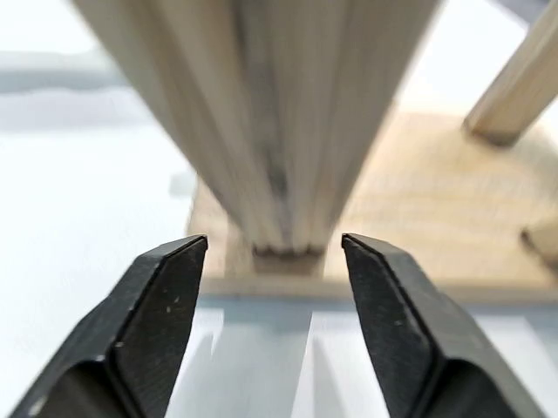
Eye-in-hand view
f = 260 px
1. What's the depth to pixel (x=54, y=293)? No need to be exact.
14 cm
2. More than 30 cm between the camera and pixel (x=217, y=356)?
Nope
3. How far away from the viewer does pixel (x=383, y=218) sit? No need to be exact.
14 cm
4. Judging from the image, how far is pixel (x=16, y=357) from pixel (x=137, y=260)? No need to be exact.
11 cm
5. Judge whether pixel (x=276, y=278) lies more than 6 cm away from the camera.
Yep
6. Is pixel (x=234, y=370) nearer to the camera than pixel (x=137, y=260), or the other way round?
Pixel (x=137, y=260)
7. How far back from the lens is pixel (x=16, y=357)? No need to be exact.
12 cm
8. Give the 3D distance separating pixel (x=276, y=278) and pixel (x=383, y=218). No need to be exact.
6 cm
